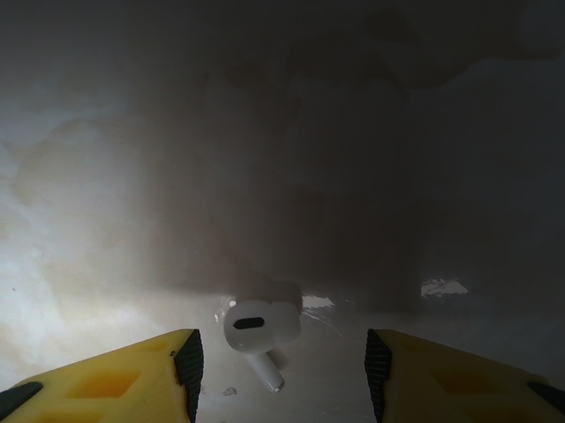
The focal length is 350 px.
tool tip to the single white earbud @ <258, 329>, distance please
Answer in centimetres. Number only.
1
